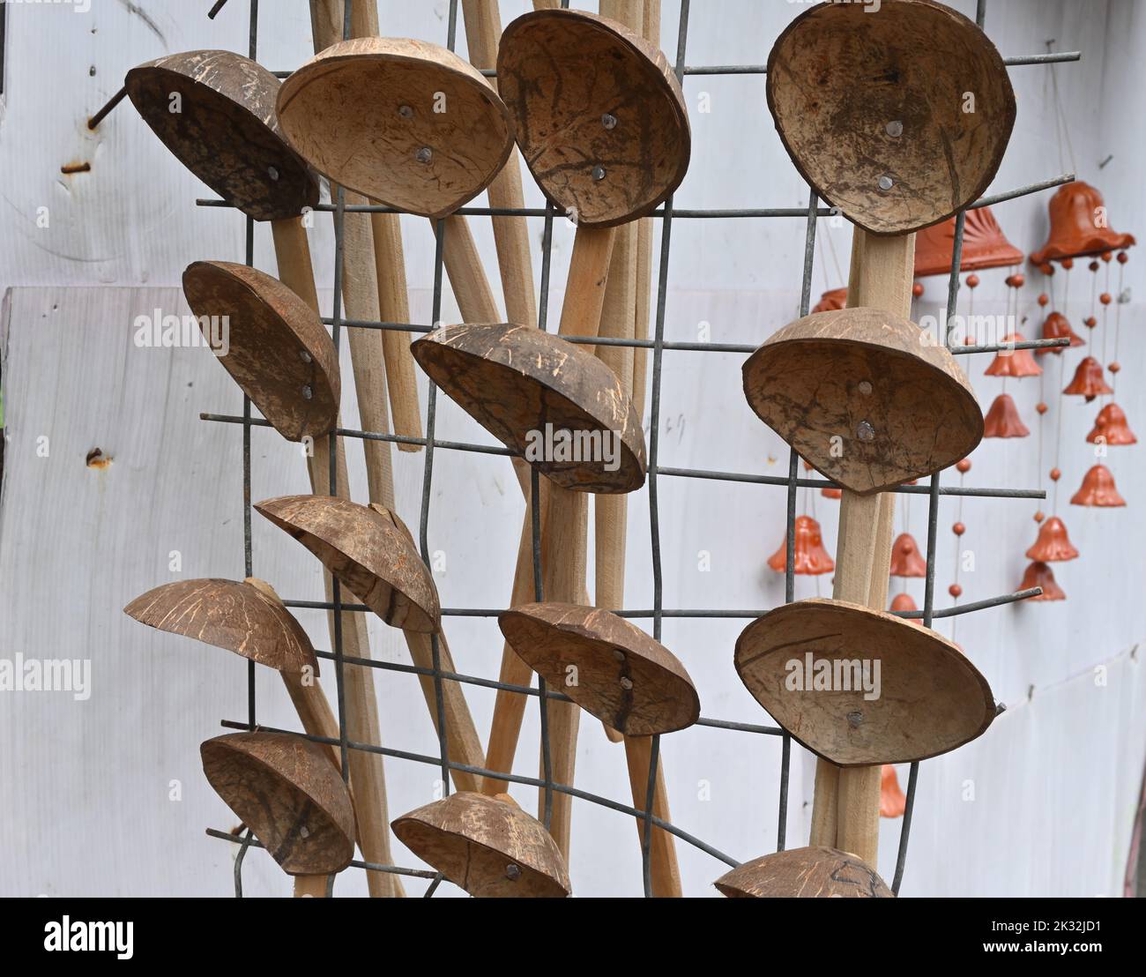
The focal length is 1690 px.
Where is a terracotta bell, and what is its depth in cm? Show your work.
Position in the image: (973, 245)
Endpoints: (916, 251), (1013, 244)
Apparent span = sqrt((1013 - 916)^2 + (251 - 244)^2) = 97 px
Actual span: about 7.5 cm
Depth = focal length * actual span / apparent span = 1690 * 7.5 / 97 = 130.7 cm
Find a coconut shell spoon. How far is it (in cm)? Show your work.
Position in the image: (302, 408)
Endpoints: (256, 271), (399, 890)
Apparent span = sqrt((399 - 256)^2 + (890 - 271)^2) = 635 px
Actual span: about 29.8 cm
Depth = focal length * actual span / apparent span = 1690 * 29.8 / 635 = 79.3 cm
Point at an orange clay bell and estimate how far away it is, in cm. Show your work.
Position in the image: (1077, 226)
Endpoints: (1062, 265), (1095, 190)
Apparent span = sqrt((1095 - 1062)^2 + (265 - 190)^2) = 82 px
Actual span: about 6.9 cm
Depth = focal length * actual span / apparent span = 1690 * 6.9 / 82 = 142.2 cm
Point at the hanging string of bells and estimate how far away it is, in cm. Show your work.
Position in the image: (1089, 374)
Endpoints: (1061, 598), (1089, 185)
Apparent span = sqrt((1089 - 1061)^2 + (598 - 185)^2) = 414 px
Actual span: about 35.9 cm
Depth = focal length * actual span / apparent span = 1690 * 35.9 / 414 = 146.5 cm
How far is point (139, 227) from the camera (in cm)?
99.3
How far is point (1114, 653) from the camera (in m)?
1.676
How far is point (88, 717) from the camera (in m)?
1.010
